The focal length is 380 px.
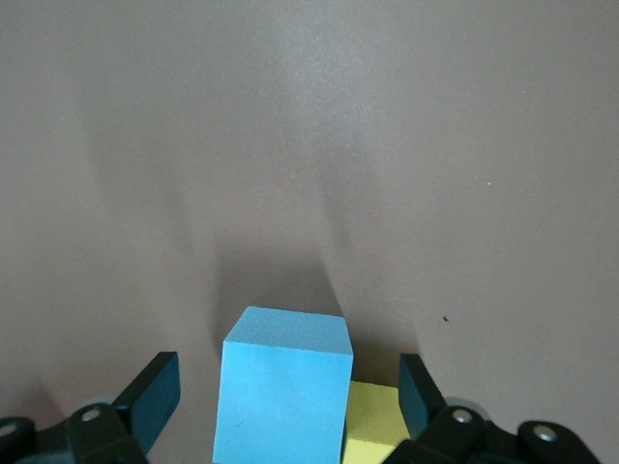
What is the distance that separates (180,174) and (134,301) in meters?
0.082

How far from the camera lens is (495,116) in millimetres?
215

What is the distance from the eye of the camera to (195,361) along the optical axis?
0.759 feet

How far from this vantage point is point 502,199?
0.220 meters

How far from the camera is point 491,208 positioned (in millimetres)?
221

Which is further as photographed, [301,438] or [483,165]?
[483,165]

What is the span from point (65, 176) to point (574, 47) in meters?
0.304

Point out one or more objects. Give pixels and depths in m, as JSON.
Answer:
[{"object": "blue block", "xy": [285, 387], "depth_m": 0.168}, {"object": "yellow block", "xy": [373, 430], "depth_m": 0.186}]

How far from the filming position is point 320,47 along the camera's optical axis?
0.212m

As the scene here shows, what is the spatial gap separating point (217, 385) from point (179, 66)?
0.631ft

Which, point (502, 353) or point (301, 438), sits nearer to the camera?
point (301, 438)

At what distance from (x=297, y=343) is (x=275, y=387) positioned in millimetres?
21

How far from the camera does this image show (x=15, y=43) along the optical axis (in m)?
0.213

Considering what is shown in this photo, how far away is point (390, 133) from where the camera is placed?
217 mm

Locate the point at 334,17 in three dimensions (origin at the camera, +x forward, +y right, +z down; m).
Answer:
(0.211, 0.012, -0.124)

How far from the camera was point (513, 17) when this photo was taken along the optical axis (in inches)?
8.26

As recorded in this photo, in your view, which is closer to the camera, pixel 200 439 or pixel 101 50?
pixel 101 50

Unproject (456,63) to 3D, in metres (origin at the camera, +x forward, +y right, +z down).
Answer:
(0.212, 0.082, -0.099)
